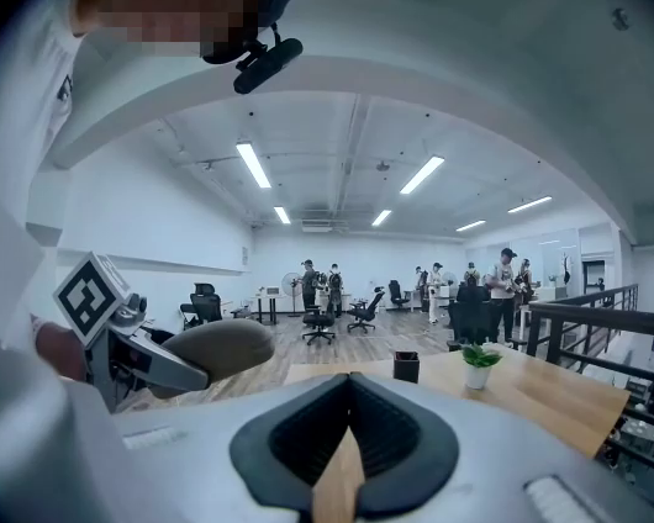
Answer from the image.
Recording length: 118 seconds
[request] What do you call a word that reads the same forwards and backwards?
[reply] A palindrome
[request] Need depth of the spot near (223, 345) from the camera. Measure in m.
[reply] About 0.19 m
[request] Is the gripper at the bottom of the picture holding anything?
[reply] No, the black jaws at the bottom don't appear to be holding anything.
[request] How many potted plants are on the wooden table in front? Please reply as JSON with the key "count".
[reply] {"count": 1}
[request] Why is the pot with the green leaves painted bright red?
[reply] The pot isn't red; it is white.
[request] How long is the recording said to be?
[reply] The recording is said to be 118 seconds long.
